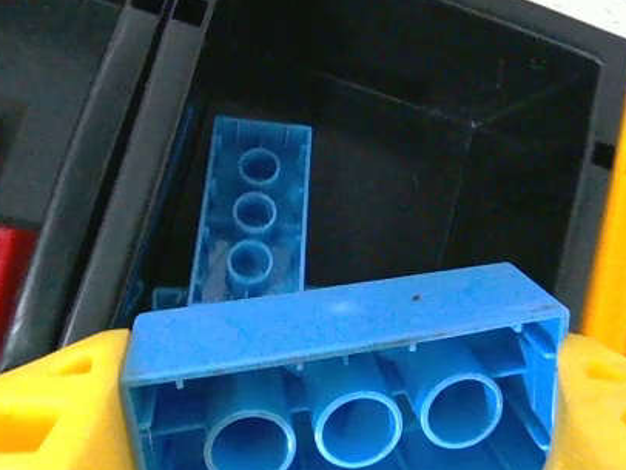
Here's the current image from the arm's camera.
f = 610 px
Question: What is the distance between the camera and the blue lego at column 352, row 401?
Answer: 9.4 centimeters

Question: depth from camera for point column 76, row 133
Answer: 13.3 centimeters

